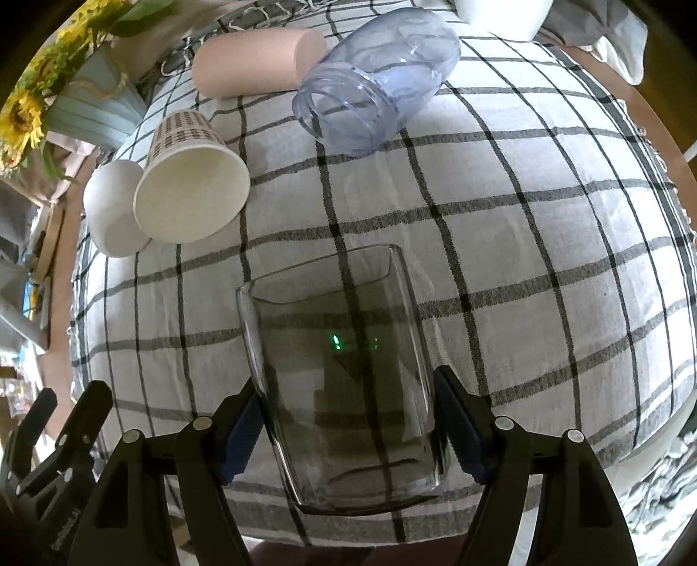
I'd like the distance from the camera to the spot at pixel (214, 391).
~146 mm.
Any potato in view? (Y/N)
N.
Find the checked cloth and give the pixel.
(522, 243)
